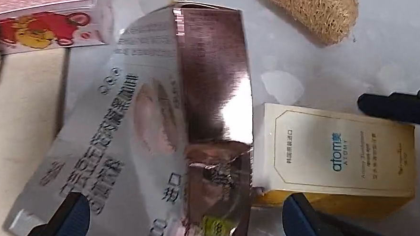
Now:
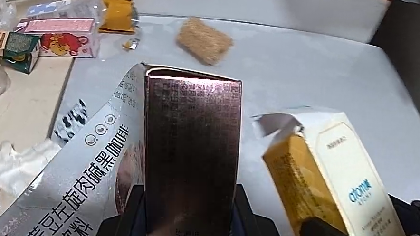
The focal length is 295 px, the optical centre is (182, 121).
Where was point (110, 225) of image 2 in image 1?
on the gripper
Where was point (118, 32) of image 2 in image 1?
out of view
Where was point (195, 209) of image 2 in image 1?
moved
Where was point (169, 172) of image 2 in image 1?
moved
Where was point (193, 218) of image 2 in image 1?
moved
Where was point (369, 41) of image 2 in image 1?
out of view
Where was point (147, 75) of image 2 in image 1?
moved
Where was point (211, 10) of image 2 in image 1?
out of view
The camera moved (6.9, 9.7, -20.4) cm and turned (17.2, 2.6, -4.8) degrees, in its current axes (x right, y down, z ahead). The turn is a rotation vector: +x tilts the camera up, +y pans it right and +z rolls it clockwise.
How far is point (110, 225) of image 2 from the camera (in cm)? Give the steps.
In image 1: it moves with the camera, so can't triangulate
Estimated depth ≈ 9.0 cm
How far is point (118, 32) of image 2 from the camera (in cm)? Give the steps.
In image 1: out of view, so can't triangulate
Estimated depth ≈ 46.5 cm
